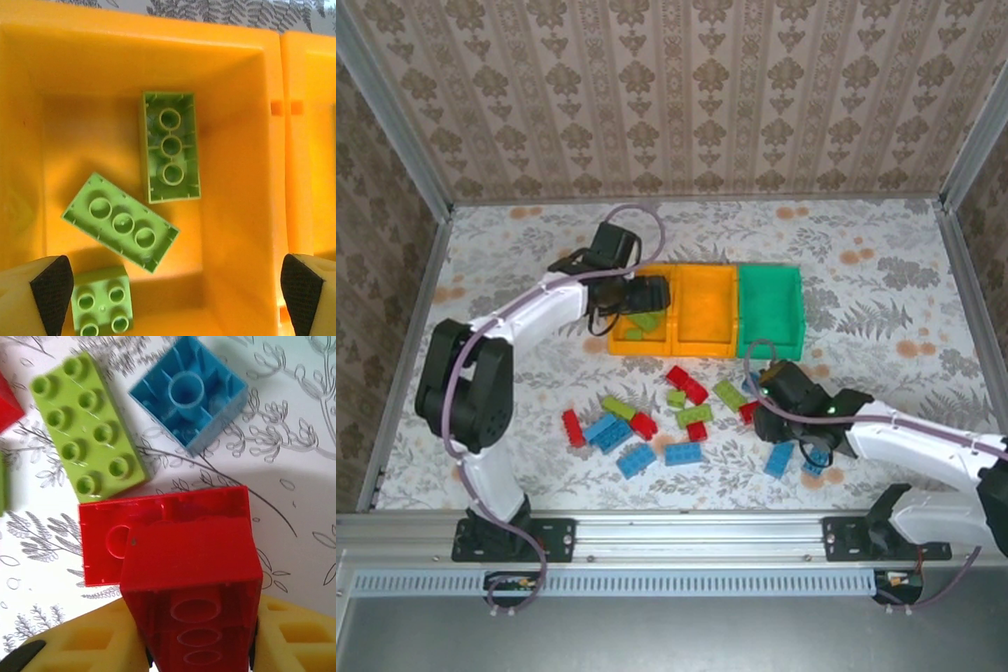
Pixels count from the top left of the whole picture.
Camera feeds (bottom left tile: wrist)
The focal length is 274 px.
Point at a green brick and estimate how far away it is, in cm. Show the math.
Location: (88, 427)
Edge pixels: (57, 366), (116, 493)
Size in the image = √((116 − 57)² + (493 − 366)²) = 140 px
Real size ≈ 6.2 cm
Distance = focal length × real size ÷ size in the image = 274 × 6.2 ÷ 140 = 12.1 cm
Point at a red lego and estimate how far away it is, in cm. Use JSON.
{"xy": [193, 595], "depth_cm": 6.1}
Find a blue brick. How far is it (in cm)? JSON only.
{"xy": [190, 388], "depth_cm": 10.4}
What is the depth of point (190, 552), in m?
0.06
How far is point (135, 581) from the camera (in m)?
0.06
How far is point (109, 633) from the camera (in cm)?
6.9
